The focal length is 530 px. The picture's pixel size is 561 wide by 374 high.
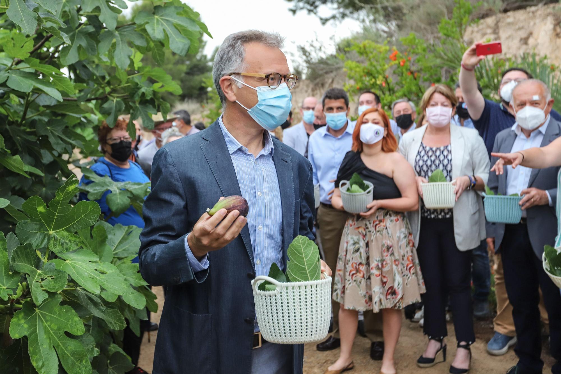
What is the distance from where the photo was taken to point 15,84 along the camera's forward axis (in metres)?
2.36

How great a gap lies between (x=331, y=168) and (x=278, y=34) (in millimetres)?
3134

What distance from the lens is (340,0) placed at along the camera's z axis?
1933cm

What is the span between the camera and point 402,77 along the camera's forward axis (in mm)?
8438

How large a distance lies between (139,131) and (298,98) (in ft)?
42.5

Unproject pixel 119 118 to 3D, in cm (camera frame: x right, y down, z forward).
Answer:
(-152, -65, 505)

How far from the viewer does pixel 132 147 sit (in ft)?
14.8

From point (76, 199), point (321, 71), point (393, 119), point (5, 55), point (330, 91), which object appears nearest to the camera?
point (5, 55)

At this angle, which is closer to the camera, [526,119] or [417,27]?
[526,119]

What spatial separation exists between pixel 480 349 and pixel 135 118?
12.0 feet

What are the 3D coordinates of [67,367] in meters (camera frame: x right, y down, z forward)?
(-0.72, 0.61, 1.80)

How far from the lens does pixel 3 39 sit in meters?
2.79

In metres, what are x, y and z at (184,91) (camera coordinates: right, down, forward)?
(-5.19, -5.15, 28.86)

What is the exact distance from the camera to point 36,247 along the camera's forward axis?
1.90 metres

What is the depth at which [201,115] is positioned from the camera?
608 inches

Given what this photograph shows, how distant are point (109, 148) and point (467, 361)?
3.40 m

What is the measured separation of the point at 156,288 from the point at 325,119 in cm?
329

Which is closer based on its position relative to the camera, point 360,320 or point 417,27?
point 360,320

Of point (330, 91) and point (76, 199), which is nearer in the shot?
point (76, 199)

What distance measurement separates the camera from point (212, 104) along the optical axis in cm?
2497

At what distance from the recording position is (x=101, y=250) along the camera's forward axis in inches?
100

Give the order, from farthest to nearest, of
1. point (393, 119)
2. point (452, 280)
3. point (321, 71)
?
point (321, 71) → point (393, 119) → point (452, 280)

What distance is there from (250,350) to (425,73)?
915cm
